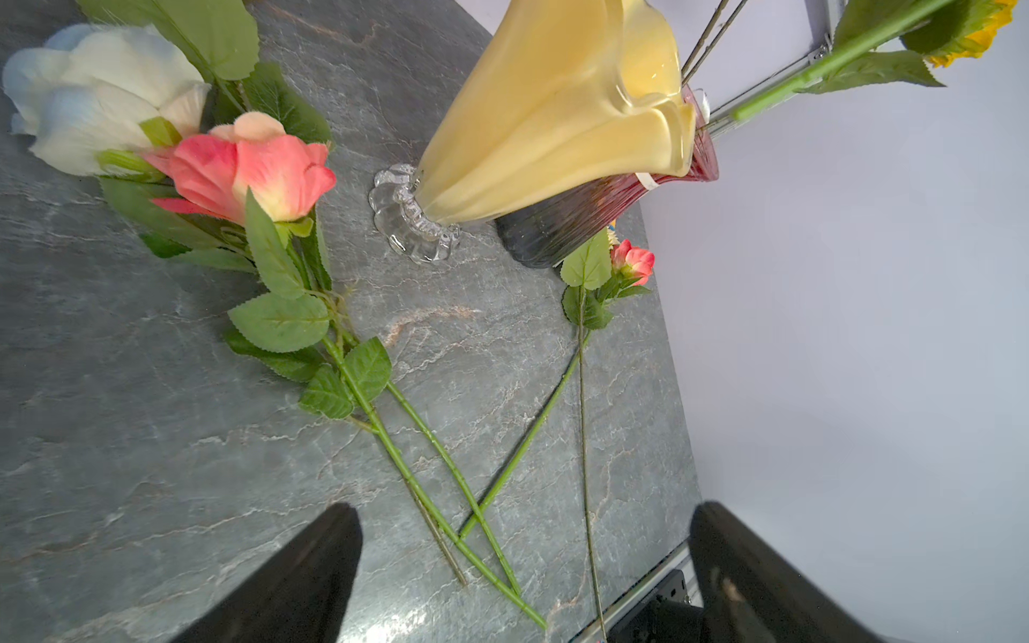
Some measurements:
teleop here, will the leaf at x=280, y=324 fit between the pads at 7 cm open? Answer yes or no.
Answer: Yes.
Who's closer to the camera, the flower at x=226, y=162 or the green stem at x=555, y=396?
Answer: The flower.
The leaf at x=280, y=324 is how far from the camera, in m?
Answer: 0.211 m.
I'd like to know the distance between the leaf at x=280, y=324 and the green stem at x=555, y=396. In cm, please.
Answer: 28.5 cm.
